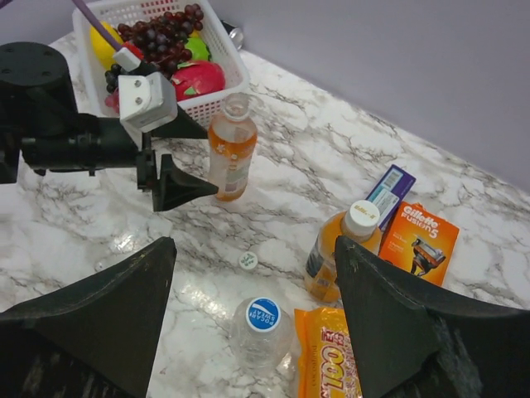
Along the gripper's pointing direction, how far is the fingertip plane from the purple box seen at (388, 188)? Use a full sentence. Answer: Measured along the approach axis, the fingertips are short of the purple box seen at (388, 188) by 279mm.
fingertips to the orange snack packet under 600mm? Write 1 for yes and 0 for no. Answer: 1
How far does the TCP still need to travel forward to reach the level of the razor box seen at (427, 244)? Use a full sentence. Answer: For the fingertips to be even with the razor box seen at (427, 244), the arm must advance 193mm.
